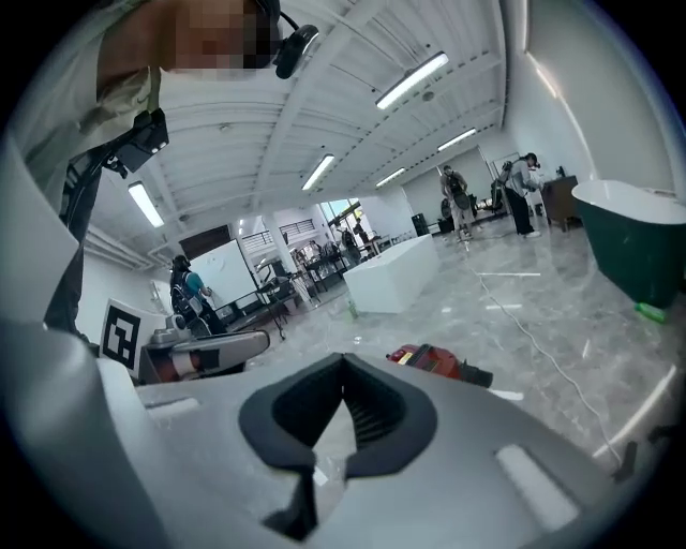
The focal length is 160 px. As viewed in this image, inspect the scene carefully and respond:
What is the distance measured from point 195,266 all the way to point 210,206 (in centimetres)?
166.4

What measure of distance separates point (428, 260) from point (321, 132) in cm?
278.0

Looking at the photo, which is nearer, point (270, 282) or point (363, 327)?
point (363, 327)

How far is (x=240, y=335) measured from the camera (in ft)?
0.532

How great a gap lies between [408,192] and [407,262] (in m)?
4.626

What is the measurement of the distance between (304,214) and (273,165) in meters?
2.375

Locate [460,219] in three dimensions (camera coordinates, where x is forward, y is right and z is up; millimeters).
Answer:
(3262, 2779, 1295)

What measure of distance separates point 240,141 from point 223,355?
2859mm

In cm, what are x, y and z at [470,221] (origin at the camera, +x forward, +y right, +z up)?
(314.2, 297.2, 122.8)

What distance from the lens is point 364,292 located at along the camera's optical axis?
6.315ft

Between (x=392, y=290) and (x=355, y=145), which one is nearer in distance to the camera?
(x=392, y=290)

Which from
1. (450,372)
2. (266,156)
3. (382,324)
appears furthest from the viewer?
(266,156)

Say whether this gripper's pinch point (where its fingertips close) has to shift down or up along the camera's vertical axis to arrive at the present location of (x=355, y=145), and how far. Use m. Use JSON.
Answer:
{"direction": "up", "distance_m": 2.884}

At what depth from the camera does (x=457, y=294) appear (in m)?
1.470

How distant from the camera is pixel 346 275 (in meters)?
2.040

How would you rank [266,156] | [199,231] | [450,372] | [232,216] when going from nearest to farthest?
1. [450,372]
2. [266,156]
3. [199,231]
4. [232,216]

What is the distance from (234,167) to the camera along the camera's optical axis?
2.119 meters

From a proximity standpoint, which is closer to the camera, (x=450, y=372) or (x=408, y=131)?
(x=450, y=372)

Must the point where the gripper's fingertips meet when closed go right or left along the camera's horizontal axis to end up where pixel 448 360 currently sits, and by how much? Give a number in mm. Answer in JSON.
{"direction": "right", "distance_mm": 325}

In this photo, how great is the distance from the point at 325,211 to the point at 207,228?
3.397 metres

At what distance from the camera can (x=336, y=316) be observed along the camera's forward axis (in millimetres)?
2318

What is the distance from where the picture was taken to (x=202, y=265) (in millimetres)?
2001

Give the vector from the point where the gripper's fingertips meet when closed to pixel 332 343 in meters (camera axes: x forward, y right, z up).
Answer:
(1.528, -0.120, -0.704)

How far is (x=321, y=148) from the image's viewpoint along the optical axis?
106.31 inches

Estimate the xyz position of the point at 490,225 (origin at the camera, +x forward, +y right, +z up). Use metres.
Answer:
(3.531, 4.138, 1.348)

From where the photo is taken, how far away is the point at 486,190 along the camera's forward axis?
13.381 ft

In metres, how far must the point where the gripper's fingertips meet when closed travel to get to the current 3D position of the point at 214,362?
0.138
